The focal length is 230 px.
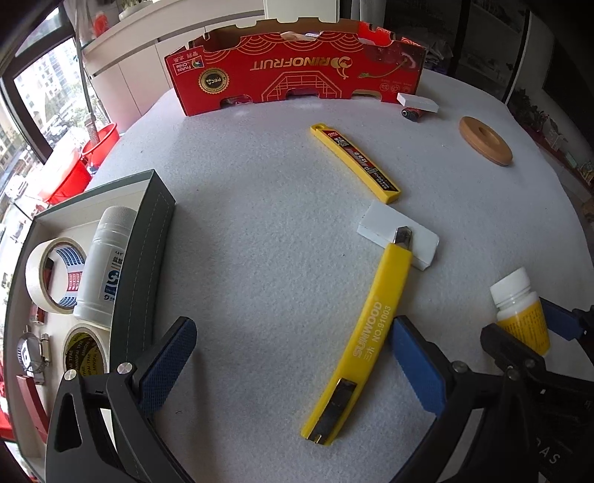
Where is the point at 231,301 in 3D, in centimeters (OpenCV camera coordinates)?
(-3.3, 2.6, 12.1)

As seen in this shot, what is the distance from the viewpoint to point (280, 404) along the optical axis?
95 mm

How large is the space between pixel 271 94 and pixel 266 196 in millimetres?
153

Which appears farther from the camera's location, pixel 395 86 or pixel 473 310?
pixel 395 86

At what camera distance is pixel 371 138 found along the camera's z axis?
7.12 inches

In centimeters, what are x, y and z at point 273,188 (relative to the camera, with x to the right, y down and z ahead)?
(-1.3, -4.6, 15.6)

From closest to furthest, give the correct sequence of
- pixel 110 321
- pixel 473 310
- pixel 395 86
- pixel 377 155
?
pixel 110 321, pixel 473 310, pixel 377 155, pixel 395 86

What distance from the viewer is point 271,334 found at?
0.112 meters

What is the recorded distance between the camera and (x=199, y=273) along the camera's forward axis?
129mm

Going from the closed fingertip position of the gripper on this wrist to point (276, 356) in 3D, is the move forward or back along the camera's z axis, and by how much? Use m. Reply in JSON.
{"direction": "back", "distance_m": 0.023}

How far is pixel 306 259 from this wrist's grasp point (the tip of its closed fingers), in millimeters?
33

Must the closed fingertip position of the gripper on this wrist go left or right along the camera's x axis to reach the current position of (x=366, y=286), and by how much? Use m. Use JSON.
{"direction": "right", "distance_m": 0.042}

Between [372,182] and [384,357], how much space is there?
4.41 inches

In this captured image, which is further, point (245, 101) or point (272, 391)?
point (245, 101)

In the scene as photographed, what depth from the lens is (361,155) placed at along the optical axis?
6.20 inches

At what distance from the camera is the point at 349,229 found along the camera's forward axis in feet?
0.454

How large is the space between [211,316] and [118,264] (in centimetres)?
5.9

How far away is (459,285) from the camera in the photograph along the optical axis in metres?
0.117

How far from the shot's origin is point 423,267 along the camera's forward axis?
11.9 centimetres

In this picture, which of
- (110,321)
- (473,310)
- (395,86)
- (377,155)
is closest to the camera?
(110,321)

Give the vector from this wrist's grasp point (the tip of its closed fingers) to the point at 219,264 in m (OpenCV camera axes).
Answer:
(-0.042, -0.028, 0.001)

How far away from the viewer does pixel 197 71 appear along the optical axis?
0.171 meters

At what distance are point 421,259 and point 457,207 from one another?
75 millimetres

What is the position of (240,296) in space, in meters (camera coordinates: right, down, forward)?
(-0.028, 0.024, 0.122)

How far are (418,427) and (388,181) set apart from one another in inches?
6.23

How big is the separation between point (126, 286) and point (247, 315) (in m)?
0.067

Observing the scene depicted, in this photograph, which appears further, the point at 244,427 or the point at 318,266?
the point at 318,266
